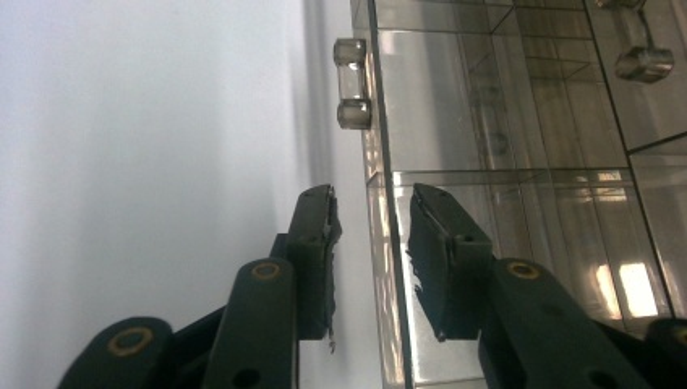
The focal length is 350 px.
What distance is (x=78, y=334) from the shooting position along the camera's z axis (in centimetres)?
13.4

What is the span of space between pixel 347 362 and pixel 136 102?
0.482 feet

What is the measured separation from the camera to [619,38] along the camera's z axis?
0.374 feet

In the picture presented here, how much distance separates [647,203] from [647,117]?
0.03 metres

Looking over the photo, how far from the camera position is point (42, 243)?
0.14 meters

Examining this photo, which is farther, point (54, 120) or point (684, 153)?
point (54, 120)

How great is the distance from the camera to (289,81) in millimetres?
175

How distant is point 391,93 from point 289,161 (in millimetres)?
67

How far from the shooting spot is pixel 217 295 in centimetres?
14.7

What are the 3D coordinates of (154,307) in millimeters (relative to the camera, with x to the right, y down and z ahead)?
(-76, 46, 141)

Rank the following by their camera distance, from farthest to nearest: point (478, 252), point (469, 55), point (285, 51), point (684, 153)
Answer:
point (469, 55), point (285, 51), point (684, 153), point (478, 252)

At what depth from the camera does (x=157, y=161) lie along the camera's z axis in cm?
15.3

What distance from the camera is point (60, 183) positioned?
0.469ft

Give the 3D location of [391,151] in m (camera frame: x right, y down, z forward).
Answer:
(0.025, -0.022, 0.179)

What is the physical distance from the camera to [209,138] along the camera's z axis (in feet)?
0.53

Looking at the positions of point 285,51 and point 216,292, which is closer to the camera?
point 216,292

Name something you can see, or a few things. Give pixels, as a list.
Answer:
- small clear cylindrical hinge [354,83]

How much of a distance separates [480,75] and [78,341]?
227 millimetres
